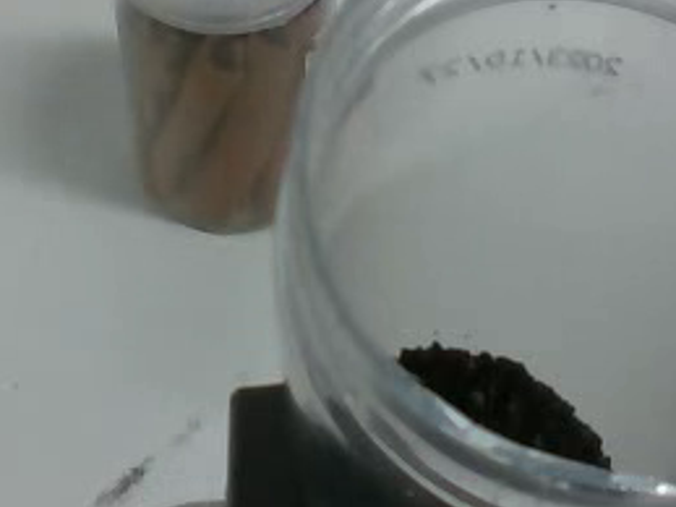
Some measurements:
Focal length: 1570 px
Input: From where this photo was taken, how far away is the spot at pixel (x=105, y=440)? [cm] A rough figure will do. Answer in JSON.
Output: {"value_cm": 47}
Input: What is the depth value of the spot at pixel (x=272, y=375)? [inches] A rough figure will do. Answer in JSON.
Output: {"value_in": 19}
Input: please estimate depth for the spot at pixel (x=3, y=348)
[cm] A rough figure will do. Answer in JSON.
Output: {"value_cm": 48}
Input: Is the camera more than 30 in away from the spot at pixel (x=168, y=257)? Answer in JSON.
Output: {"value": false}
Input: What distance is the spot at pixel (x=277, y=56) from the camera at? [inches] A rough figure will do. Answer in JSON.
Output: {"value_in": 17}
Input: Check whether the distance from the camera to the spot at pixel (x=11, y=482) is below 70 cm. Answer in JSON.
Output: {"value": true}
